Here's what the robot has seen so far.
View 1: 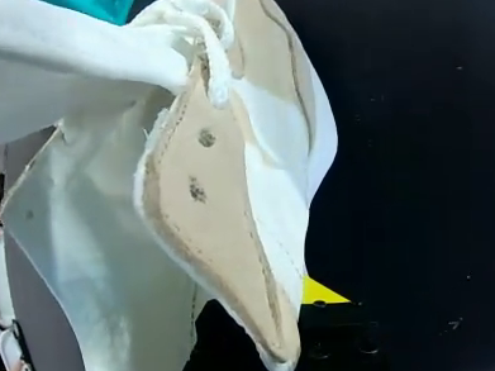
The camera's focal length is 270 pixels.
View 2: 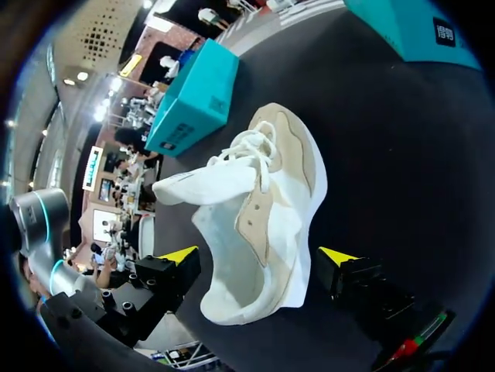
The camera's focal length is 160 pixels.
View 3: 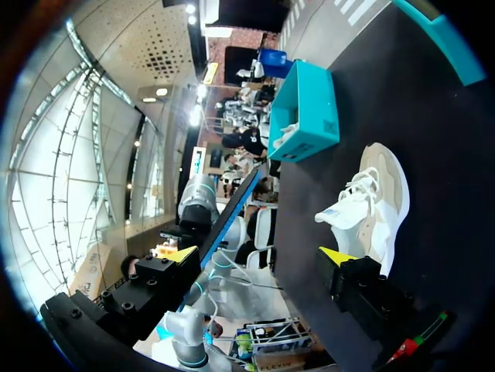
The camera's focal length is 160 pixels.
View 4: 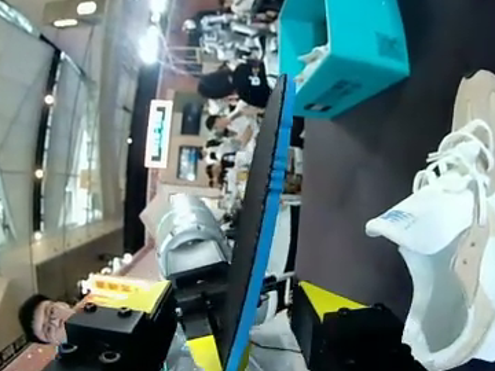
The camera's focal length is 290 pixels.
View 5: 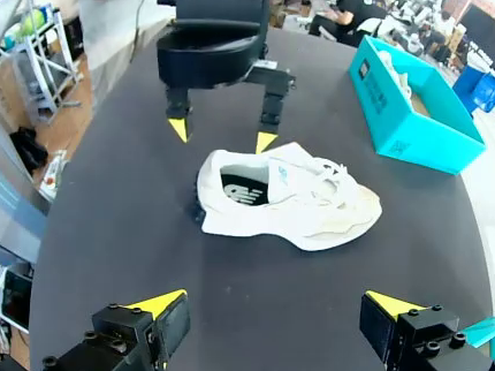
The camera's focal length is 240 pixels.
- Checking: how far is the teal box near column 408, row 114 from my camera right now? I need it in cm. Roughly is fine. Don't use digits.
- thirty-seven centimetres
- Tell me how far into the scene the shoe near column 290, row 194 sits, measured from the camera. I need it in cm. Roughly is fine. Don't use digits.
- thirty centimetres
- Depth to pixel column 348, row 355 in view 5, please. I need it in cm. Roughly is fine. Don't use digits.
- twenty-seven centimetres
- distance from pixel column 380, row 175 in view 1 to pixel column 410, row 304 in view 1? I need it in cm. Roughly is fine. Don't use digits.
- eight centimetres
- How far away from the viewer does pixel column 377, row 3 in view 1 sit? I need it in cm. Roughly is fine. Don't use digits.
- fourteen centimetres
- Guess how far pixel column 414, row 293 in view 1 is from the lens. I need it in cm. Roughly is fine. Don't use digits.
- eleven centimetres
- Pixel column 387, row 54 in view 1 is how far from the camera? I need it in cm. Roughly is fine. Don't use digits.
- thirteen centimetres
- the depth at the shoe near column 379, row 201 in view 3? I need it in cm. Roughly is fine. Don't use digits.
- twenty-one centimetres
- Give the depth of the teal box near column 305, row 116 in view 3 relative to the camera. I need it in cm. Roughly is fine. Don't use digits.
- forty-one centimetres
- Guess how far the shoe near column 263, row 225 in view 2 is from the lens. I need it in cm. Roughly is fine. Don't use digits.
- thirteen centimetres
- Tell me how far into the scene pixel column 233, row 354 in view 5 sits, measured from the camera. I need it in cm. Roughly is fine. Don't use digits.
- twenty-seven centimetres
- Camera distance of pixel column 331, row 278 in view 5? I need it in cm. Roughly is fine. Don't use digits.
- thirty-three centimetres
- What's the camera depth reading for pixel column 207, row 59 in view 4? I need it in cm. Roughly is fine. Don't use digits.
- five hundred eighty-one centimetres
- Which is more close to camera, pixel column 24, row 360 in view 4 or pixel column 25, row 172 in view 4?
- pixel column 24, row 360 in view 4
